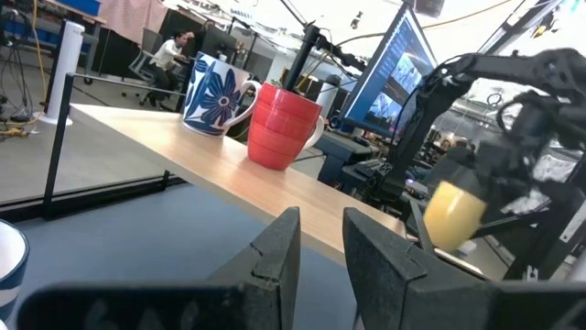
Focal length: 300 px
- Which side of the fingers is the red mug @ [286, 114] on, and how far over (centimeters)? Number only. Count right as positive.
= -2.3
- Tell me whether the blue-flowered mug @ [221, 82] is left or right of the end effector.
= left
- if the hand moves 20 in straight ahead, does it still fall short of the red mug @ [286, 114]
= no
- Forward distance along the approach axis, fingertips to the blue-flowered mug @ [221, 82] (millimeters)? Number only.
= 337
